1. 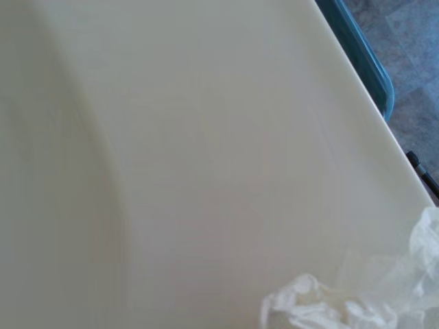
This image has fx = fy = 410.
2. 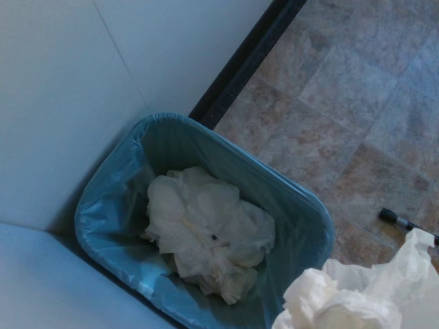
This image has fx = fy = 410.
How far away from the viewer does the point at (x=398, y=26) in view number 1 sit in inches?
Roughly 41.6 inches.

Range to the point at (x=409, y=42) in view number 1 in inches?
Somewhere near 41.6 inches.

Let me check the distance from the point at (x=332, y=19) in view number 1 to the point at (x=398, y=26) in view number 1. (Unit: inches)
I get 19.0 inches.

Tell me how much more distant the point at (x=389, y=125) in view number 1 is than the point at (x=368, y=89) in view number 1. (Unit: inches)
Around 14.3 inches deeper.

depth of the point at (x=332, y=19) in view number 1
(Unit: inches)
Its depth is about 26.4 inches.

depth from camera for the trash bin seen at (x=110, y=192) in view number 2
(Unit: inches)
The trash bin seen at (x=110, y=192) in view number 2 sits about 26.5 inches away.

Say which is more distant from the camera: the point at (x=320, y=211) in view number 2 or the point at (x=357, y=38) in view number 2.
I'd go with the point at (x=357, y=38) in view number 2.

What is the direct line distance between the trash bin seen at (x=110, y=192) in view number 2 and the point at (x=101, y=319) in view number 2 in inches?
Close to 9.1 inches.

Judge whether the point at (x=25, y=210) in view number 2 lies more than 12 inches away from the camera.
Yes

